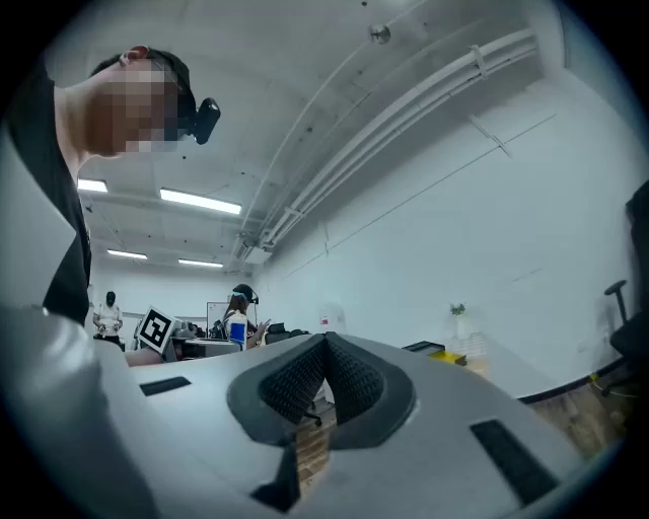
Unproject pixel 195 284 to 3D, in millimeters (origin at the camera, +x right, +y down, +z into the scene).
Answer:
(-4201, 828, 4069)

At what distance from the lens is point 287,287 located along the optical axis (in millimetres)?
3301

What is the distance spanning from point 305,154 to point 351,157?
1232mm

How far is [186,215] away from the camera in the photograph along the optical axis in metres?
2.642

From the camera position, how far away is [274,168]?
2.469 meters

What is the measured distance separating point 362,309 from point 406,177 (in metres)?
1.632

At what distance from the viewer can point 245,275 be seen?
17.369ft

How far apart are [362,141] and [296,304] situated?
2.846 meters

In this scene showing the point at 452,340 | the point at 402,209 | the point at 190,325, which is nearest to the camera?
the point at 190,325

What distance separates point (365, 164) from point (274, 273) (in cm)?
326.0

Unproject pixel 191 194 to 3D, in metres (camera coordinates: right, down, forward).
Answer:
(-1.823, -0.882, 1.606)

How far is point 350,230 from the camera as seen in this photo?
209.1 cm

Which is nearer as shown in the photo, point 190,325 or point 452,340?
point 190,325

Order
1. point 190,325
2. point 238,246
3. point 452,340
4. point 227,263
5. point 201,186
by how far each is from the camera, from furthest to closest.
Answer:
point 227,263
point 238,246
point 201,186
point 452,340
point 190,325

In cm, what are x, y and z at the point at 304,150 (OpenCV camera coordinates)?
(-34.8, -185.1, 229.5)

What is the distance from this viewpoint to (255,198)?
2.131 meters

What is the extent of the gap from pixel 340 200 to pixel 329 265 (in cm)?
103.5

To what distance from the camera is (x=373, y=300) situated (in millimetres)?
1688

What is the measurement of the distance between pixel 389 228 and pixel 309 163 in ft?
4.847

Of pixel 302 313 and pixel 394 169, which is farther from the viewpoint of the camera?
pixel 302 313

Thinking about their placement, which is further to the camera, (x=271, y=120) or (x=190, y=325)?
(x=271, y=120)

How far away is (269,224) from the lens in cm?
334.4

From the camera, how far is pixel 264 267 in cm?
463.0
